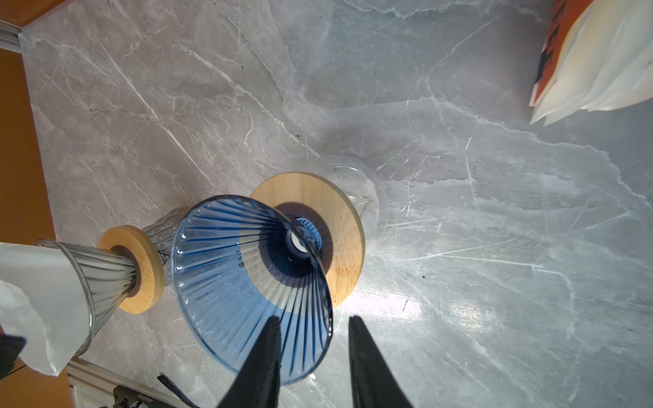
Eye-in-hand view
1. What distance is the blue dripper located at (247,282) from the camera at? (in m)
The range from the camera to the blue dripper located at (247,282) is 0.160 meters.
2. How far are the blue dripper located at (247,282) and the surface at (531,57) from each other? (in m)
The blue dripper located at (247,282) and the surface at (531,57) are 0.295 meters apart.
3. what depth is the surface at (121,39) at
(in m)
The surface at (121,39) is at a depth of 0.379 meters.
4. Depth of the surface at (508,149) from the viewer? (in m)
The camera is separated from the surface at (508,149) by 0.215 meters.
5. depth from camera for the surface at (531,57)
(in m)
Looking through the camera, the surface at (531,57) is about 0.201 meters away.
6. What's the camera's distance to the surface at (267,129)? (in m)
The distance from the camera to the surface at (267,129) is 0.302 meters.
